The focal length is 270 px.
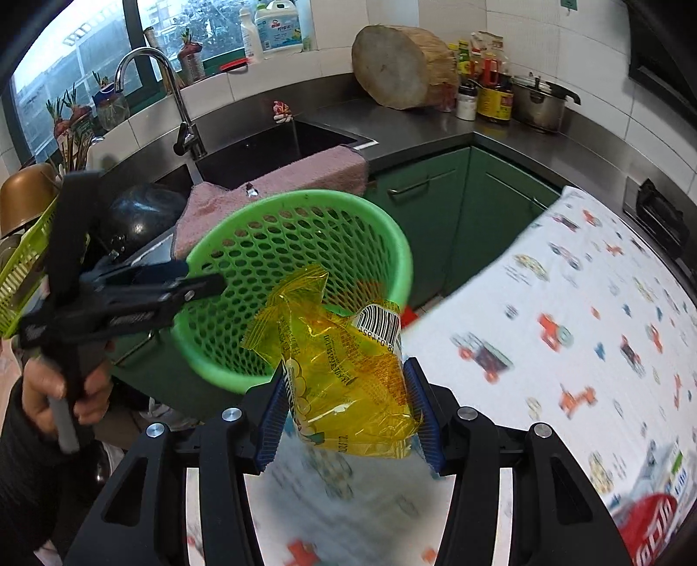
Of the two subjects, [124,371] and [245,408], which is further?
[124,371]

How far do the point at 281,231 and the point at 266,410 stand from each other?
33.4cm

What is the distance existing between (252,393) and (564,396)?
24.1 cm

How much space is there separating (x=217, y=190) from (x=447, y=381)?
1.657ft

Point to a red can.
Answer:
(654, 529)

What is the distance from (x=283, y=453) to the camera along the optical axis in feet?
0.559

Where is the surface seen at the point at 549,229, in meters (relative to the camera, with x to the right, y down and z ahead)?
(0.280, -0.093, 0.287)

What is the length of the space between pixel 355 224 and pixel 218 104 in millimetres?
686

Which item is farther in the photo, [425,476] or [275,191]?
[275,191]

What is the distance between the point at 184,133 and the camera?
496 millimetres

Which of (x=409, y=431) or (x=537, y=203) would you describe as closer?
(x=409, y=431)

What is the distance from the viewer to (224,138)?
0.661 meters

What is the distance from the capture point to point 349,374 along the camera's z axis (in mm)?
106

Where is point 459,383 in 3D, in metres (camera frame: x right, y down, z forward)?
(0.088, 0.068, 0.190)

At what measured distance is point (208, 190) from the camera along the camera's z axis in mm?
447

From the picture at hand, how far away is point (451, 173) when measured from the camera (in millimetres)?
624

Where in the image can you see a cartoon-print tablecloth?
[580,314]

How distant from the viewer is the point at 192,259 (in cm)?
29.3

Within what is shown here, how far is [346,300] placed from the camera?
0.468 meters
